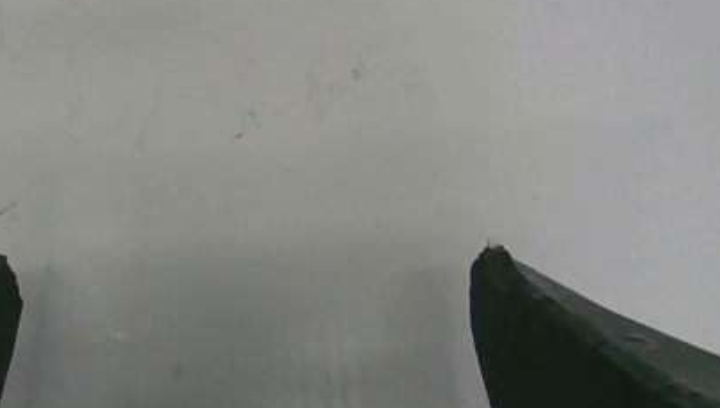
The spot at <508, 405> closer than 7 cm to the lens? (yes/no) No
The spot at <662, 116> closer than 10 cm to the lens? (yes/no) No
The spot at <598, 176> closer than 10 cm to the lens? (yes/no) No
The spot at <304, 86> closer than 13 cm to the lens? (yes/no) No
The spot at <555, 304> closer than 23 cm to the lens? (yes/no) Yes
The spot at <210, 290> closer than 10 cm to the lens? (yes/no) No
